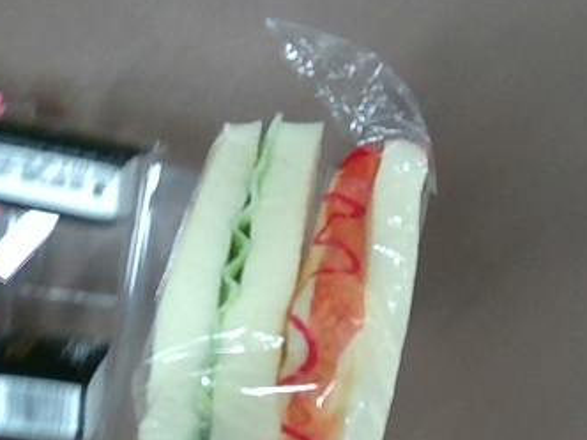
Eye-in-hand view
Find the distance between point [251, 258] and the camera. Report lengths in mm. 150 millimetres
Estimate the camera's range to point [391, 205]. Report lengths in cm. 16 centimetres
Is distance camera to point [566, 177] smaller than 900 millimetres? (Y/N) Y
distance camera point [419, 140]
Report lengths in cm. 19 centimetres
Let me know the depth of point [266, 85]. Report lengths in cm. 37 centimetres
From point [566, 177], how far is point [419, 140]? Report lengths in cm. 23 centimetres
